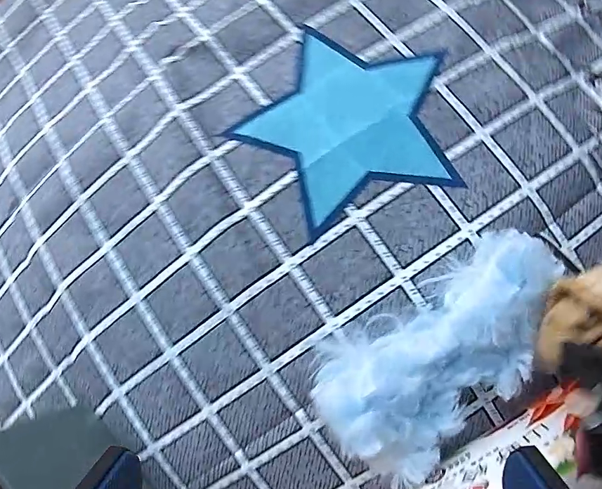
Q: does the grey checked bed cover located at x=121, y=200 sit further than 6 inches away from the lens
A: Yep
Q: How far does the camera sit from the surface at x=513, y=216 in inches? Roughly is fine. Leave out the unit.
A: 8
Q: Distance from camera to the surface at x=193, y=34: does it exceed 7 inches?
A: Yep
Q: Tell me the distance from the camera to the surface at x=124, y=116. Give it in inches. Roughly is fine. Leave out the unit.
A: 10
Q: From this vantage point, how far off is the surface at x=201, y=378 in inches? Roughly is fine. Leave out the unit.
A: 9
